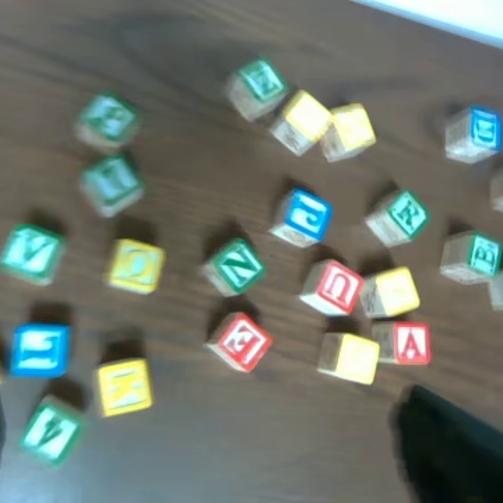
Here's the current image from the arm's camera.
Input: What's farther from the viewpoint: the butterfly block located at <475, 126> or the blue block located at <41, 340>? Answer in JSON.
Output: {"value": "butterfly block"}
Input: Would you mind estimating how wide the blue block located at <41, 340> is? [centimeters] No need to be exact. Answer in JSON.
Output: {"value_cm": 3}
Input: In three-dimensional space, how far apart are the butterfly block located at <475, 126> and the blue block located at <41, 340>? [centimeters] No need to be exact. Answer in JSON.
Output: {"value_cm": 38}
